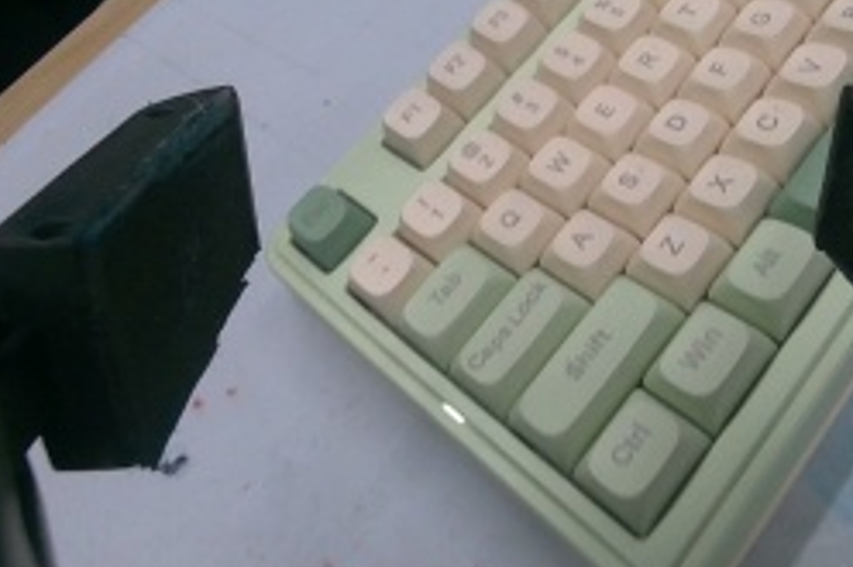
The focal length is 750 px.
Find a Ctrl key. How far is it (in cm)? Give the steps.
Location: (648, 448)
Edges: (606, 508), (674, 413)
Apparent size = √((674 - 606)² + (508 - 413)²) = 117 px
Actual size ≈ 2.2 cm
Distance from the camera = focal length · actual size / apparent size = 750 · 2.2 / 117 = 14.1 cm
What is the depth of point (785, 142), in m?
0.17
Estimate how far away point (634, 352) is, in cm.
15.3
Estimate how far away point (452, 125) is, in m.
0.21
